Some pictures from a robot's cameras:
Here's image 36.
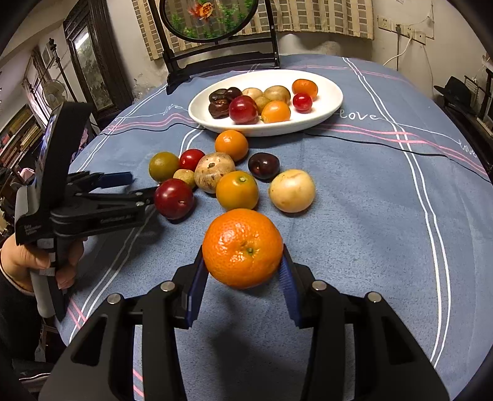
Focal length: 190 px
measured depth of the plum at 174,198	16.5 cm
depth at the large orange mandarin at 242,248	9.2 cm
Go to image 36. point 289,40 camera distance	80.1 cm
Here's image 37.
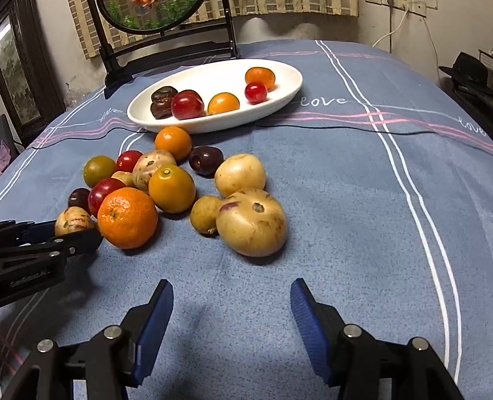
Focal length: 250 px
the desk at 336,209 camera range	17.5 cm
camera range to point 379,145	22.4 cm
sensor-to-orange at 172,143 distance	23.2 cm
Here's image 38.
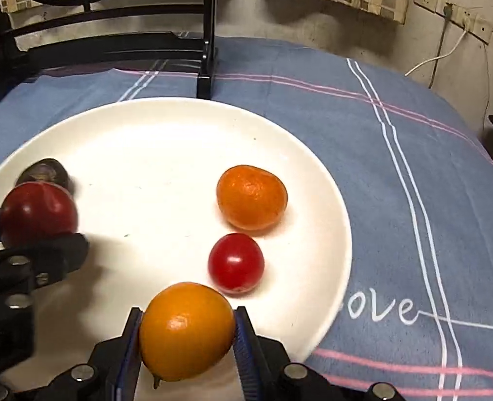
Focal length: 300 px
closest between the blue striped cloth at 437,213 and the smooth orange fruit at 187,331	The smooth orange fruit
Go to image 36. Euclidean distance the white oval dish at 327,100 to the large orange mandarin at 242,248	28.3 cm
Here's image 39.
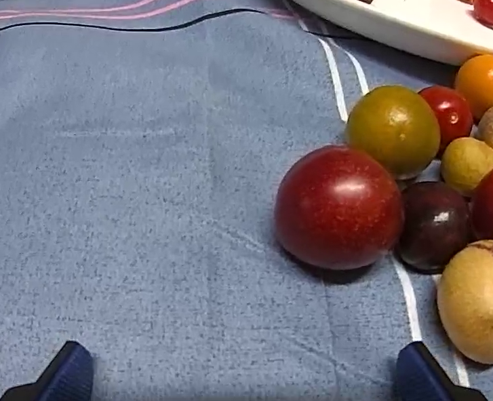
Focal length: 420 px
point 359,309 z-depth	13.1 cm
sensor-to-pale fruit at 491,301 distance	10.5 cm
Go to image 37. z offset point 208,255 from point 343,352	9.8 cm
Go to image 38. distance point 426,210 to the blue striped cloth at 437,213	1.5 cm
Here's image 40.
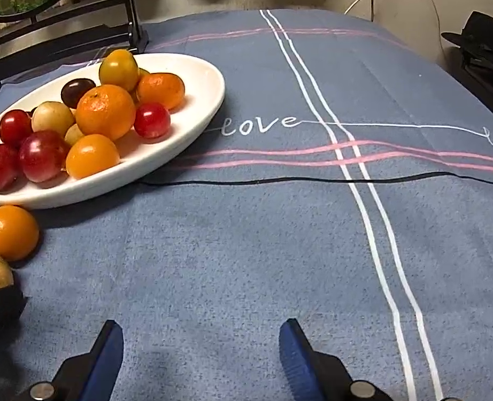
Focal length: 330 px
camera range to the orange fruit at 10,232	16.2 cm
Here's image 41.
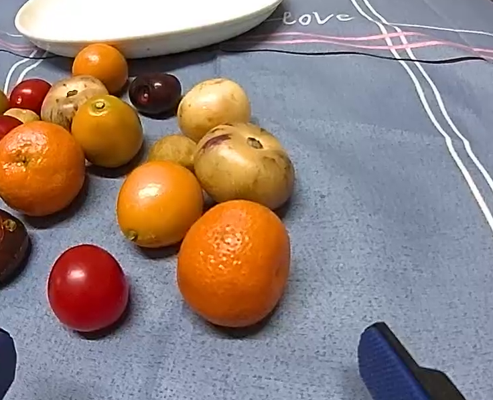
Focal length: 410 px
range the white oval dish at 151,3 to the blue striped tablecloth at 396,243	34.5 cm
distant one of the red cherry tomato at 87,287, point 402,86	Point 402,86
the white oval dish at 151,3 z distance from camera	38.4 cm
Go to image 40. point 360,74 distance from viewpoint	34.1 cm
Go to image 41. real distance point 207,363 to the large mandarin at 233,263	4.0 cm
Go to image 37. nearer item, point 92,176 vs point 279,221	Point 279,221
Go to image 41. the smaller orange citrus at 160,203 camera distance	15.9 cm
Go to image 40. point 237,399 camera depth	11.8 cm
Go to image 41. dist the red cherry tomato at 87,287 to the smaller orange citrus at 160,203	4.4 cm
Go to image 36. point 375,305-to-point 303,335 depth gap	4.5 cm
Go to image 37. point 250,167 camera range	17.7 cm
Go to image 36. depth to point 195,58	101.9 cm
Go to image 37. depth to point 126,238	15.4 cm
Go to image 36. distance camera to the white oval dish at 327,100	26.0 cm
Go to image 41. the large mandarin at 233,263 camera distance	12.7 cm
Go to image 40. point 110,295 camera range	15.8 cm
